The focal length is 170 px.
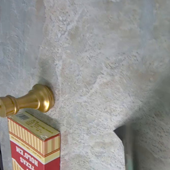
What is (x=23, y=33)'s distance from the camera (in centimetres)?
22.1

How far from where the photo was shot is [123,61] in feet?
0.452

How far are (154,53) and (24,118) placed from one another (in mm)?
177

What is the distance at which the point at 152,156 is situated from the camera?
0.427ft

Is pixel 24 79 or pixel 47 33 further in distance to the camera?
pixel 24 79

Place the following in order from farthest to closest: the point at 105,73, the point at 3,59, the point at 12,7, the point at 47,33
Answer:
the point at 3,59, the point at 12,7, the point at 47,33, the point at 105,73

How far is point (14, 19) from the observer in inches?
8.94

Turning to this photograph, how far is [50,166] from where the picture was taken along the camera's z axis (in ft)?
0.702

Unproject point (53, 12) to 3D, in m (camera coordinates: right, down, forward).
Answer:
(-0.024, -0.061, 0.184)

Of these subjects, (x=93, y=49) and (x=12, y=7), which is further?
(x=12, y=7)

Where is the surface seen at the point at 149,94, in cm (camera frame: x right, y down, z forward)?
(4.9, 0.6, 12.5)

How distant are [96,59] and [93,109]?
4.5 cm

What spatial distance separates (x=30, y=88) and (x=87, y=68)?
0.094 meters

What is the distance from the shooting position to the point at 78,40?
169 millimetres

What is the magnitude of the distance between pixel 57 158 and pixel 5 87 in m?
0.114

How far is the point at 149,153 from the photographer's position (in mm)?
131

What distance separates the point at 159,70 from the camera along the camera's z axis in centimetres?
11.6
